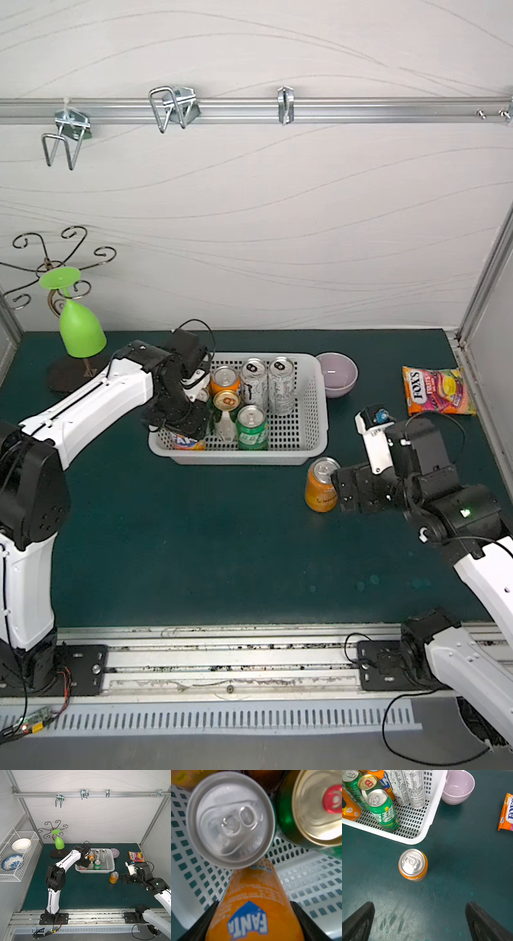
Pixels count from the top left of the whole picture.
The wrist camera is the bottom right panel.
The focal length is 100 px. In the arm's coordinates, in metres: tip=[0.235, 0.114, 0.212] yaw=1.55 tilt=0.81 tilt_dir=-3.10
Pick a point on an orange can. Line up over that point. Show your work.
Orange can: pixel (412, 864)
Going straight down, the gripper lands at: (422, 896)
Offset right in the picture ≈ -0.018 m
Offset up in the picture ≈ 0.063 m
Picture right, in the arm's axes = (cos(yaw), sin(yaw)) = (cos(1.55), sin(1.55)) = (0.021, 1.000)
Picture up, in the arm's axes = (-sin(yaw), cos(yaw)) = (-1.000, 0.021)
Move = offset right × picture right + offset up × picture up = -0.018 × (0.021, 1.000) + 0.063 × (-1.000, 0.021) = (-0.063, -0.017) m
New position = tip + move = (0.235, 0.114) + (-0.063, -0.017) = (0.172, 0.097) m
Distance to move = √((-0.063)² + (-0.017)²) = 0.065 m
Lined up before the move (within 0.02 m)? 0.065 ≥ 0.02, so no
